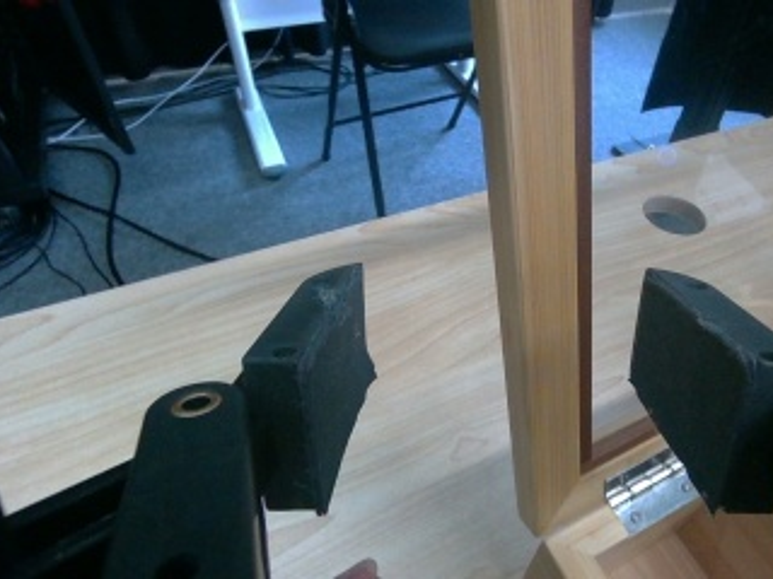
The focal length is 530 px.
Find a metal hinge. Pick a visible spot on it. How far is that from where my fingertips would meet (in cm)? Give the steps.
Where the fingertips would meet: at (501, 319), depth ~ 11.2 cm
Metal hinge: at (648, 490), depth ~ 18.4 cm
Ahead = object depth - fingertip depth = 18.4 - 11.2 = 7.2 cm
Right of the fingertips ~ 5.9 cm
Down from the fingertips ~ 6.5 cm
Straight-line distance = sqrt(ahead**2 + right**2 + down**2) = sqrt(7.2**2 + 5.9**2 + 6.5**2) = 11.4 cm
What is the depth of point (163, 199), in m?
1.314
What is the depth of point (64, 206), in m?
1.282
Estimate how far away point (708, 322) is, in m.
0.083
